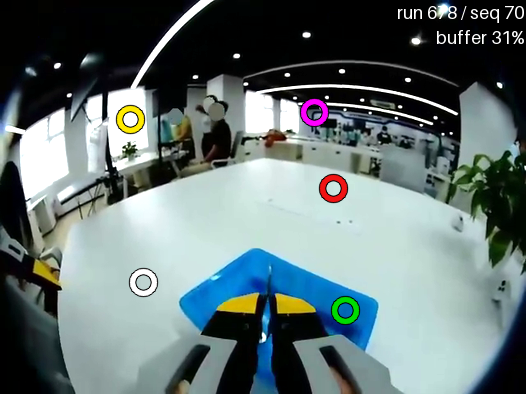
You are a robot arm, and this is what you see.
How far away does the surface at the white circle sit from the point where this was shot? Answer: 0.7 ft
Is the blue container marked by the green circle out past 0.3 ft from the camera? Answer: Yes
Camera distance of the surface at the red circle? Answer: 1.9 ft
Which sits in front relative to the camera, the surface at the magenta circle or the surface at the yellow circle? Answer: The surface at the yellow circle
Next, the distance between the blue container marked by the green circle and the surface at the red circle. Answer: 1.6 ft
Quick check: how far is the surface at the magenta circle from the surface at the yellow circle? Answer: 18.8 ft
